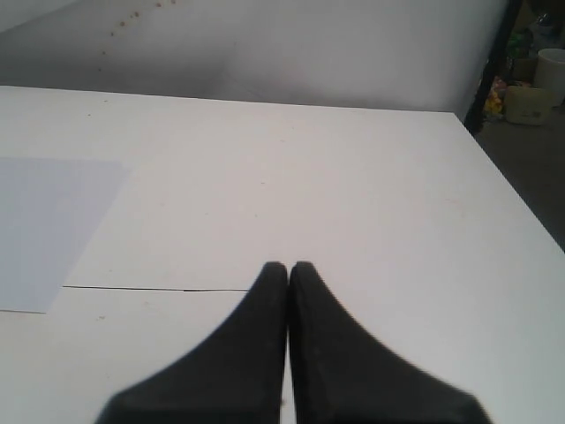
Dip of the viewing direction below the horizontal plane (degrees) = 36
